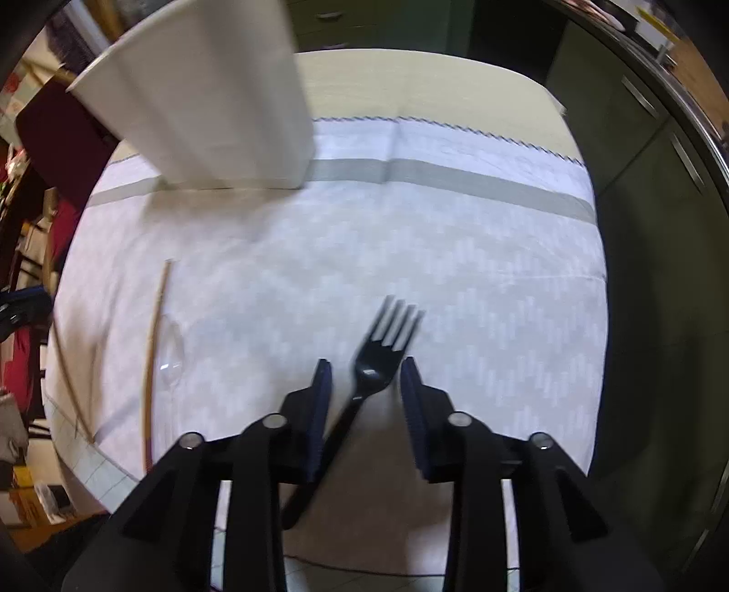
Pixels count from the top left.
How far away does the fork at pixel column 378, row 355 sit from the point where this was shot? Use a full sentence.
The estimated depth of the fork at pixel column 378, row 355 from the camera is 6.2 in.
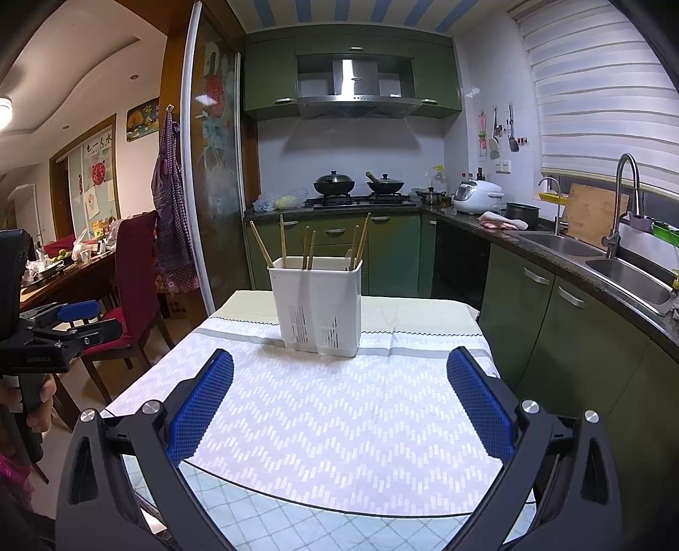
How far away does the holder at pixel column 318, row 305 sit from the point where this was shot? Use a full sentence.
The estimated depth of the holder at pixel column 318, row 305 from the camera is 15.8 in.
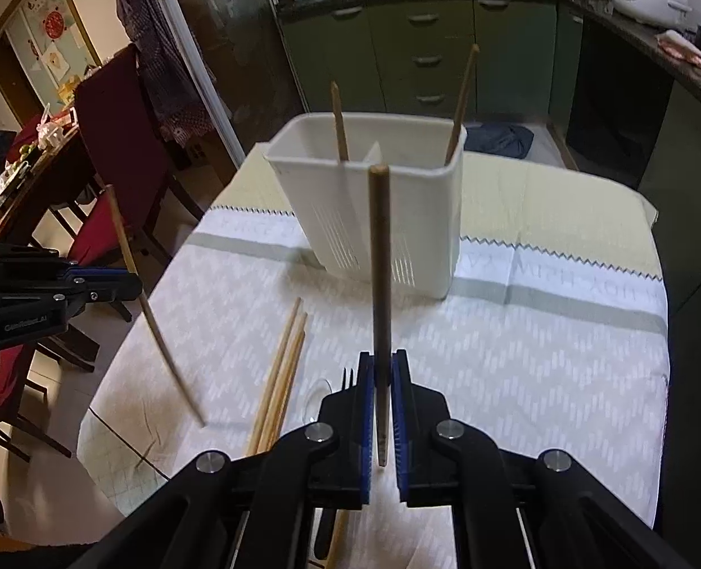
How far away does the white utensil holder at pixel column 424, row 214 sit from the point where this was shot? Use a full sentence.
The estimated depth of the white utensil holder at pixel column 424, row 214 from the camera is 8.8 in.
